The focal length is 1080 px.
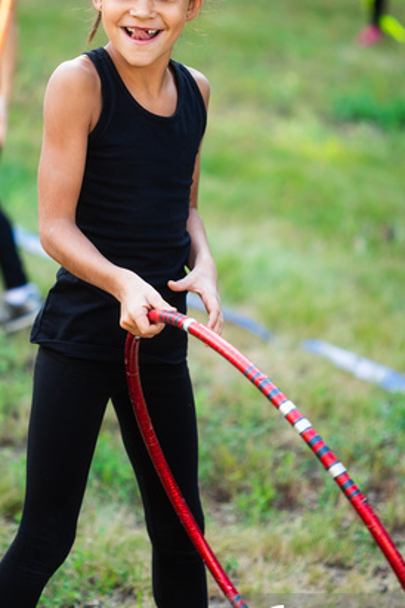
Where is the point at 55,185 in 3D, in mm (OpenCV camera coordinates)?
(-292, -236, 2126)

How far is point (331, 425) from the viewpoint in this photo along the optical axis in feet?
13.1

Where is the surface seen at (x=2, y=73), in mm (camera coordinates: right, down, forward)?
(-799, -922, 4237)

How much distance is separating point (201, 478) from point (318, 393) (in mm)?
761

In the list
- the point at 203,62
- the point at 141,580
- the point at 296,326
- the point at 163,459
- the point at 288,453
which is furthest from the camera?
the point at 203,62

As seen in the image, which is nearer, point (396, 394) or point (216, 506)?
point (216, 506)

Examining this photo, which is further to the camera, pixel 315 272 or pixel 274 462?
pixel 315 272

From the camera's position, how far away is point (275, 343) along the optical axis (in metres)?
4.68

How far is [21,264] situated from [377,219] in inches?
94.2

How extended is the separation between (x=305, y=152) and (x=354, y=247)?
1552 mm

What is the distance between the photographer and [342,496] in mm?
3600

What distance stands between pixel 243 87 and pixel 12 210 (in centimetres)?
302

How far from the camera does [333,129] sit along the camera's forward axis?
7.71 metres

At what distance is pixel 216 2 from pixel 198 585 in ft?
4.29

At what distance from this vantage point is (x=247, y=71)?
8656mm

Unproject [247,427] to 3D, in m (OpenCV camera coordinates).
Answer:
(0.16, 0.44, 3.92)

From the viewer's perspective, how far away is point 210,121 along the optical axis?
24.6 ft

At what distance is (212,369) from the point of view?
173 inches

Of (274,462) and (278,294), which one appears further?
(278,294)

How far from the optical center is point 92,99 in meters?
2.10

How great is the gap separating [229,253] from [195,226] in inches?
121

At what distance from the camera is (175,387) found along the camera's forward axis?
7.48ft

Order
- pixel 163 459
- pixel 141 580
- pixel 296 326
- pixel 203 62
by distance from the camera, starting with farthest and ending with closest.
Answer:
pixel 203 62, pixel 296 326, pixel 141 580, pixel 163 459
